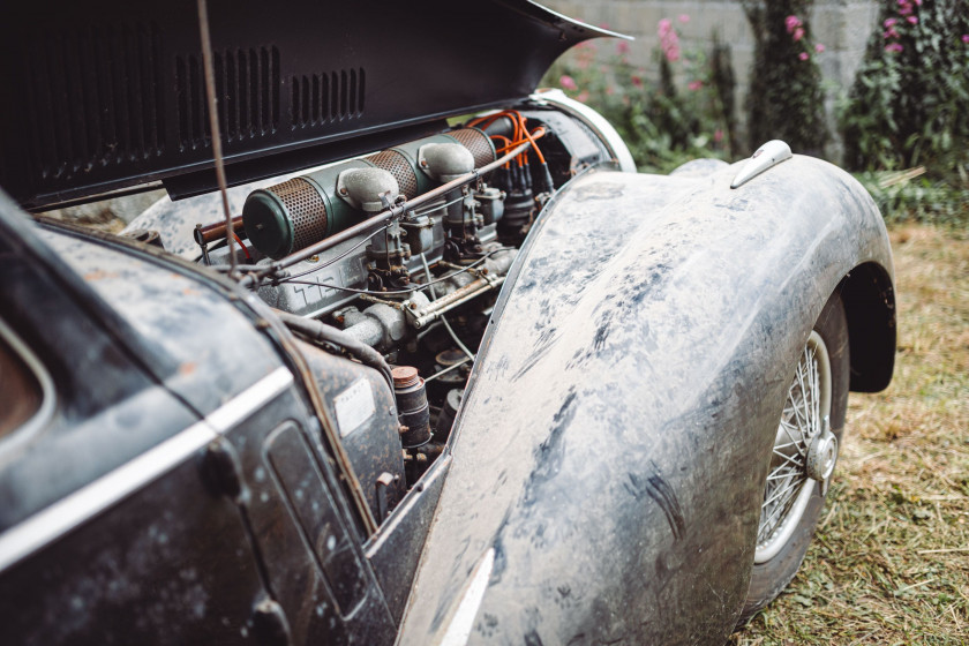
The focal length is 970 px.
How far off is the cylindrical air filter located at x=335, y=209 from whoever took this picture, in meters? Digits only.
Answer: 1.732
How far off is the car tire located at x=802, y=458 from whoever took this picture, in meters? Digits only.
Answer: 1.900
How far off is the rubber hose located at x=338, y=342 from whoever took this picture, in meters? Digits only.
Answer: 1.382
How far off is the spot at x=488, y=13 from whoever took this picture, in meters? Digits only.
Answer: 2.058
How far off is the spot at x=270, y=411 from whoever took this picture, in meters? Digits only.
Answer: 1.195
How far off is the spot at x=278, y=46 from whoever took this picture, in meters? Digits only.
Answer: 1.738
